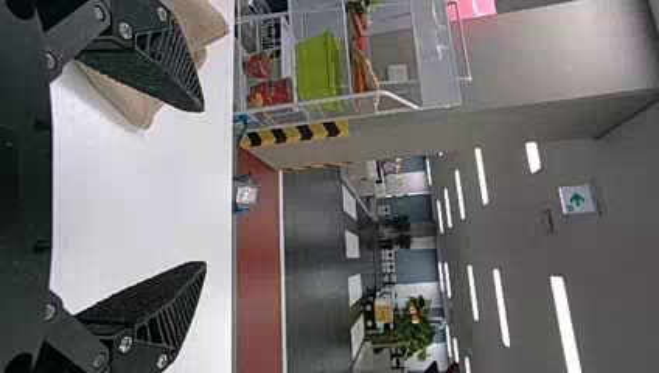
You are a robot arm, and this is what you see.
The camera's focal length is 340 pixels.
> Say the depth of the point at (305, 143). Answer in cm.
approximately 252.3 cm
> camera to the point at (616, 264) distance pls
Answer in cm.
approximately 259.5 cm
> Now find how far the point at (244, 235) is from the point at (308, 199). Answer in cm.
approximately 191.6 cm
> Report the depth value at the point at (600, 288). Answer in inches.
approximately 111.4 in
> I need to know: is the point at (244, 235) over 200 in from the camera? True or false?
false
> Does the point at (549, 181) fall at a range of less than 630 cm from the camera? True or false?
true
